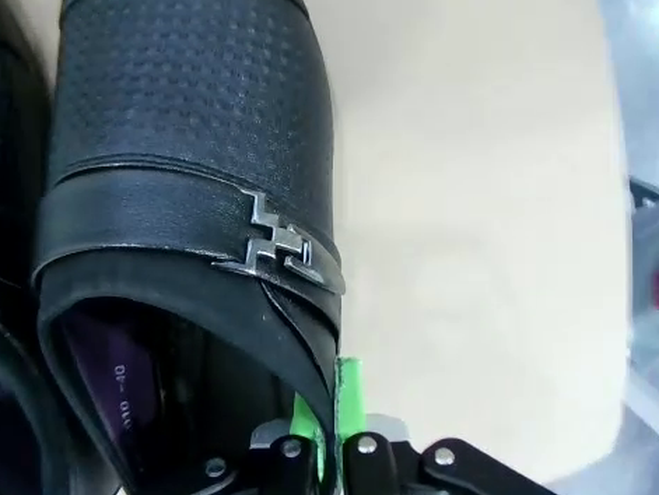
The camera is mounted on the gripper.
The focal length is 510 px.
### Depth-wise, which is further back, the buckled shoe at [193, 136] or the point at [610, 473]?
The point at [610, 473].

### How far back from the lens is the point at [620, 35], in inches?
41.5 inches.

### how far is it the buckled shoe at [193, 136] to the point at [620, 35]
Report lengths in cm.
131.8 centimetres.

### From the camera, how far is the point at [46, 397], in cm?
14.9 centimetres.

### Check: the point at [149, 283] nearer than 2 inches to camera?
No.

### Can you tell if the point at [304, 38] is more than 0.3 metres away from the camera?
No.

